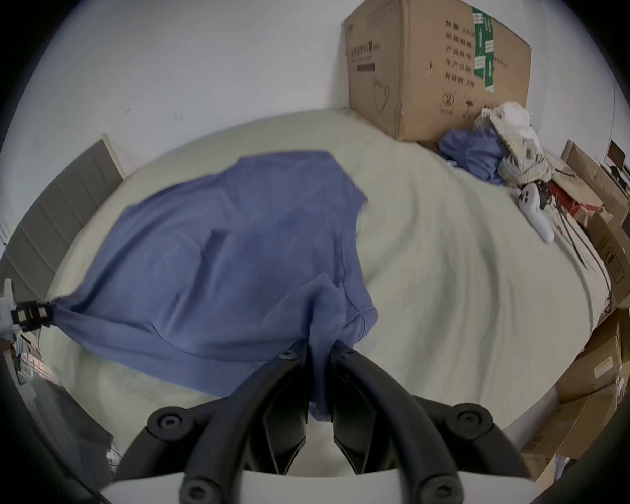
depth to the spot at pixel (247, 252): 9.1 inches
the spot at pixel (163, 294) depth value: 7.8 inches
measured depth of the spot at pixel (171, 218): 11.4 inches
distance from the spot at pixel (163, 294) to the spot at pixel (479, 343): 14.0 inches
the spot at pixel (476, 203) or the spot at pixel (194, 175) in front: the spot at pixel (476, 203)
